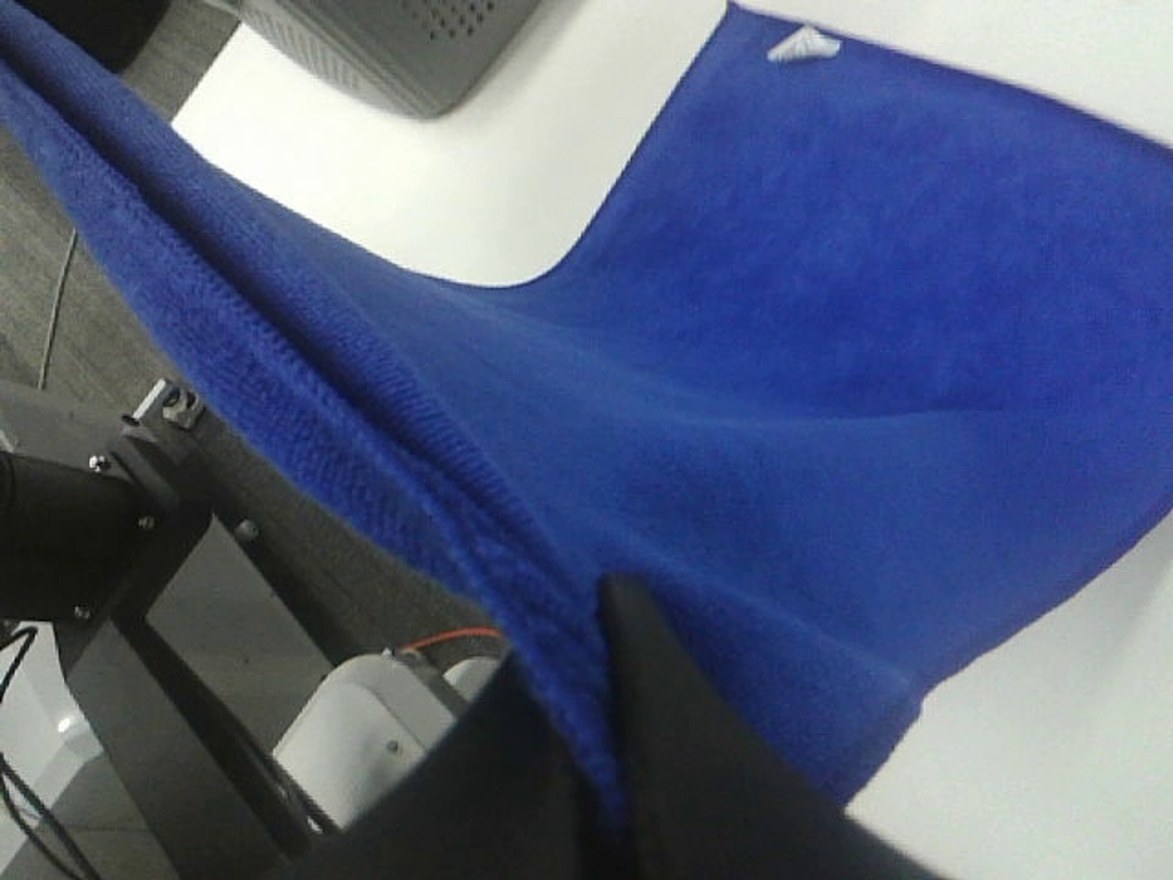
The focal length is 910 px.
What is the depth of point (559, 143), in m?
0.585
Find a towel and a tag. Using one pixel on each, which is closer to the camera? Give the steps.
Towel: at (825, 365), depth ≈ 45.6 cm
Tag: at (803, 48), depth ≈ 51.7 cm
Compare the depths: 45.6 < 51.7
Closer: towel
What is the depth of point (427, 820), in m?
0.067
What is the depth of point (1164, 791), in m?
0.360
